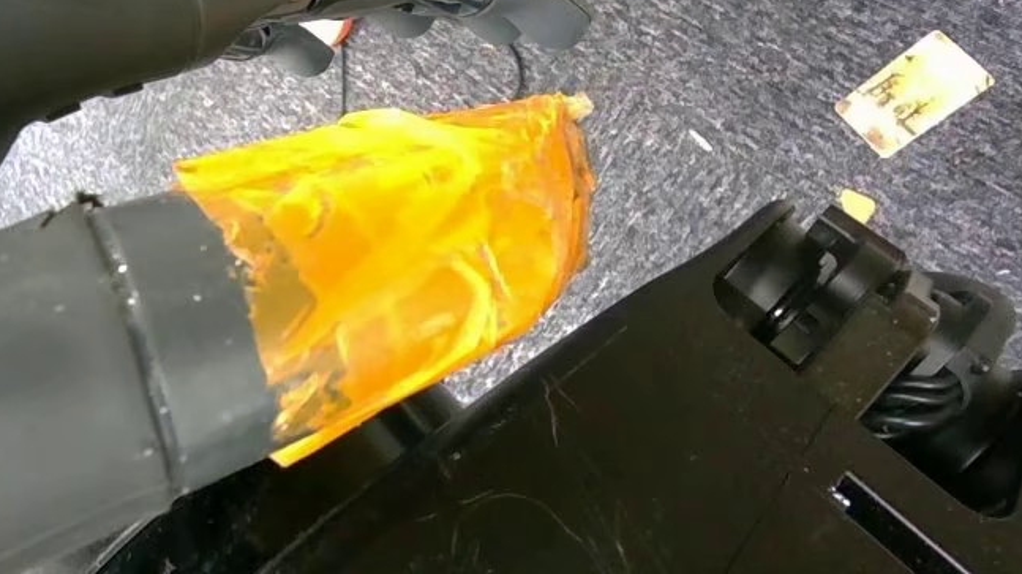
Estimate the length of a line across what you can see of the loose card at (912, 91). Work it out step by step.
Physical size ≈ 5.2 cm
Endpoints: (890, 61), (936, 124)
Apparent size = sqrt((936 - 890)^2 + (124 - 61)^2) = 78 px
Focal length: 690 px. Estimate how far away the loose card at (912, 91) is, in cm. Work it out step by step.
Depth = focal length * physical size / apparent size = 690 * 5.2 / 78 = 46.0 cm
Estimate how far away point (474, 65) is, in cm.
67.1
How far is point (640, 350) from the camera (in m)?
0.136
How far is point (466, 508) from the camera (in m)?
0.106
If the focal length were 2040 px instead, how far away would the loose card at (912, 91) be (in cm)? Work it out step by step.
Depth = focal length * physical size / apparent size = 2040 * 5.2 / 78 = 136.0 cm
